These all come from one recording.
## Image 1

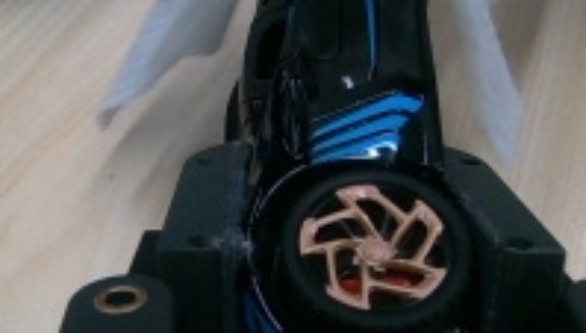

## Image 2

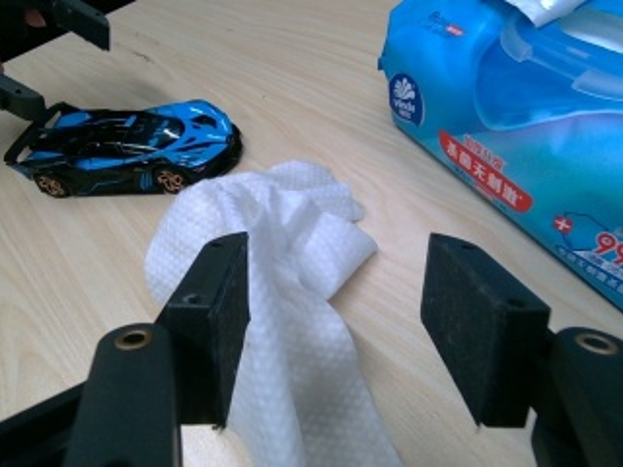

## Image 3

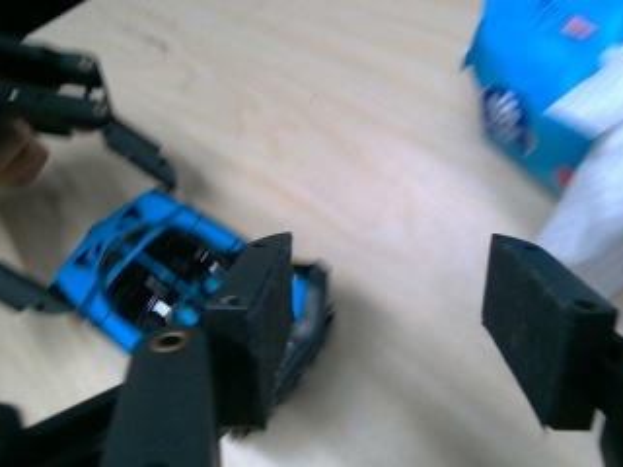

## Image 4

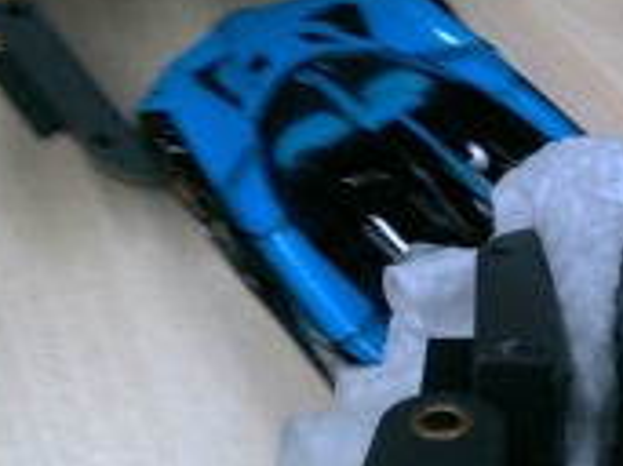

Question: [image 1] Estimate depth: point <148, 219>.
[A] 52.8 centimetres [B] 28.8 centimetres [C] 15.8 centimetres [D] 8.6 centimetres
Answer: [C] 15.8 centimetres

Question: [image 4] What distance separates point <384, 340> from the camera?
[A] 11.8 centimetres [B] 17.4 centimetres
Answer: [A] 11.8 centimetres

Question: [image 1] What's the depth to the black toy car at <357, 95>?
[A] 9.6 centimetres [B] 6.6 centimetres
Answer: [A] 9.6 centimetres

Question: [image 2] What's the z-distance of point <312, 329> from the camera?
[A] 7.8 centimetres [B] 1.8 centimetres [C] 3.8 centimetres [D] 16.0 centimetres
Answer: [D] 16.0 centimetres

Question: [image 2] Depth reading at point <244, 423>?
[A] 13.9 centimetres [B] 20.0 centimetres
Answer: [A] 13.9 centimetres

